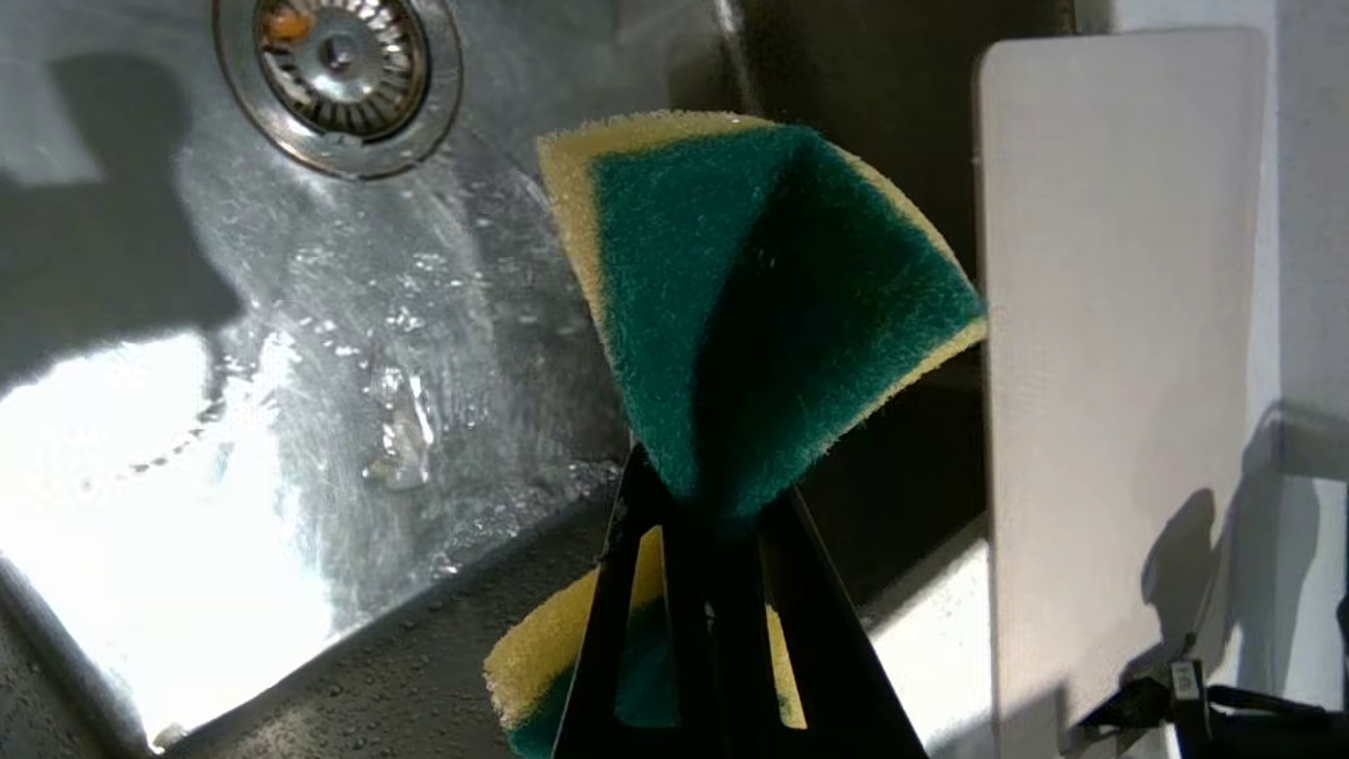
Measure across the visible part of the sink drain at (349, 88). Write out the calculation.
True size ≈ 10.8 cm
Edge pixels: (232, 88), (458, 88)
Size in the image = 458 - 232 = 226 px
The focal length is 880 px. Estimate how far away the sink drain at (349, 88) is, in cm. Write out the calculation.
Distance = focal length × true size / size in the image = 880 × 10.8 / 226 = 42.1 cm
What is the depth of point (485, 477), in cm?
48.1
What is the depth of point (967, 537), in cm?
39.4
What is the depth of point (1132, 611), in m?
0.480
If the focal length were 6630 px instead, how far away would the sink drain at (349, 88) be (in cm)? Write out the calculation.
Distance = focal length × true size / size in the image = 6630 × 10.8 / 226 = 316.8 cm
